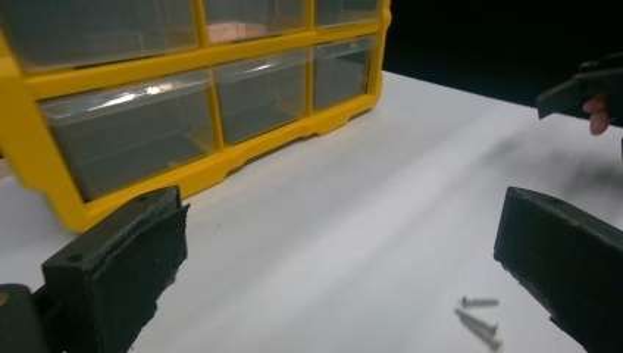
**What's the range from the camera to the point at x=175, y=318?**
7.7 in

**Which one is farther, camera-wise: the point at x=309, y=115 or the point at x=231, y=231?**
the point at x=309, y=115

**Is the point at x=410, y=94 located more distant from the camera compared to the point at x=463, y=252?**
yes

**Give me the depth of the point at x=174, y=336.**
7.3 in

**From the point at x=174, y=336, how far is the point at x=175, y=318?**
0.4 in

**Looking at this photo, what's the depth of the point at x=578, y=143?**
15.6 in

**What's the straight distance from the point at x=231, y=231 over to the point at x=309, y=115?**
7.1 in

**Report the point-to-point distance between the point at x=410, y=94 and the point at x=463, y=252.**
13.4 in

